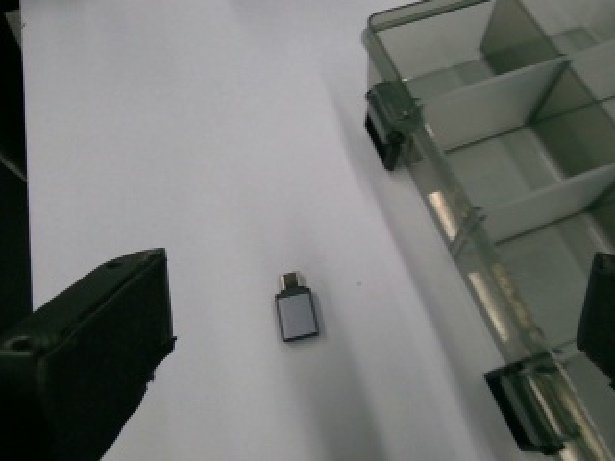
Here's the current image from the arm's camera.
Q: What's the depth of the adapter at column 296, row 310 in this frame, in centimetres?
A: 16.3 centimetres.
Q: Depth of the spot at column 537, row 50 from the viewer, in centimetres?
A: 16.9 centimetres.
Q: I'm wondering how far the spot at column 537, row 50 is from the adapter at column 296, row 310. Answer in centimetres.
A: 14.6 centimetres.
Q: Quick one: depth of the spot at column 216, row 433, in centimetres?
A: 15.4 centimetres.
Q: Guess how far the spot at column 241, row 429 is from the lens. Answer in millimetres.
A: 154 millimetres.
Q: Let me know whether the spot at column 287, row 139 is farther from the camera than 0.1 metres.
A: Yes.
